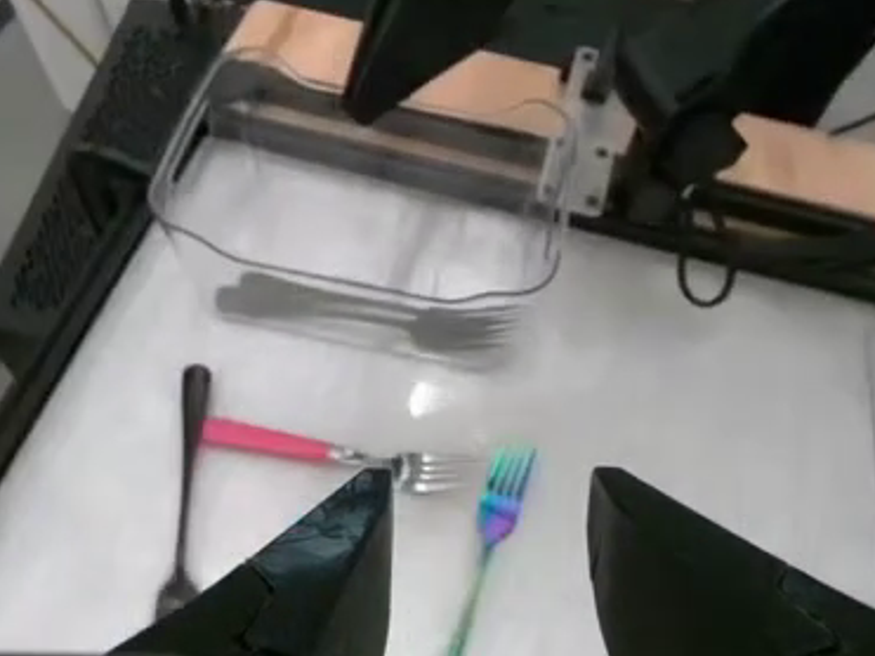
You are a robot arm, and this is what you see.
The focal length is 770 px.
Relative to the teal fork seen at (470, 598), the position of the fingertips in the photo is higher.
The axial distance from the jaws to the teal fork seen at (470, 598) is 291 mm.
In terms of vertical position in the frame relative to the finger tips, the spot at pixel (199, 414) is further up.
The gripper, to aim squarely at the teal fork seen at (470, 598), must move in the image down.
